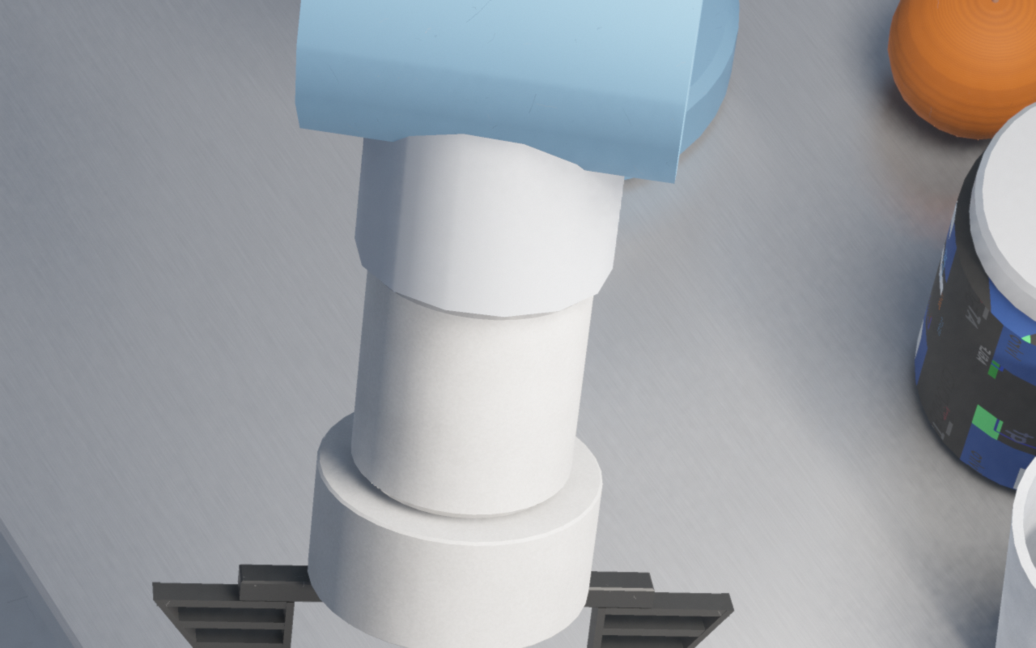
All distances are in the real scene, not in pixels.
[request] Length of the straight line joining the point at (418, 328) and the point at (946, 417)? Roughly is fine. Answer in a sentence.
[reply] A string stretched from the point at (418, 328) to the point at (946, 417) would measure 0.32 meters.
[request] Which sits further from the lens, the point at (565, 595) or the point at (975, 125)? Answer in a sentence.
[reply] Between the point at (565, 595) and the point at (975, 125), the one that lies farther from the camera is the point at (975, 125).
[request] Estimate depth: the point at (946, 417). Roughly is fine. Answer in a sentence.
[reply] The point at (946, 417) has a depth from the camera of 1.12 meters.
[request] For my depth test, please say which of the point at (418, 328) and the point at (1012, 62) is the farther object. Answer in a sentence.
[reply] Comparing the point at (1012, 62) and the point at (418, 328), the more distant object is the point at (1012, 62).
